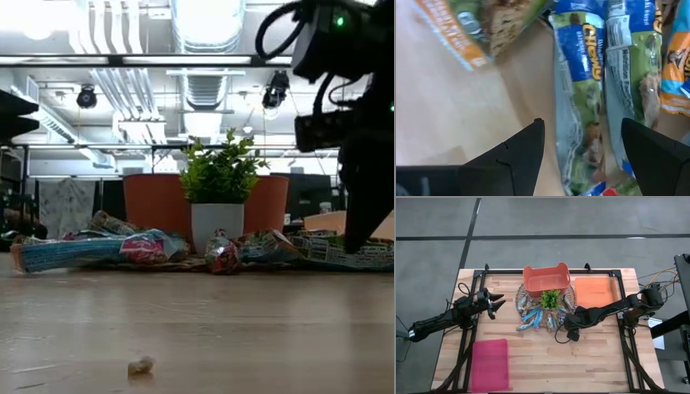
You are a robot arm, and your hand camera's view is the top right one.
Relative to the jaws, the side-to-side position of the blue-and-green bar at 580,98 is 0.2 inches to the left.
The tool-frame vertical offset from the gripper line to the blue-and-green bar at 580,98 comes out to 0.7 inches up.
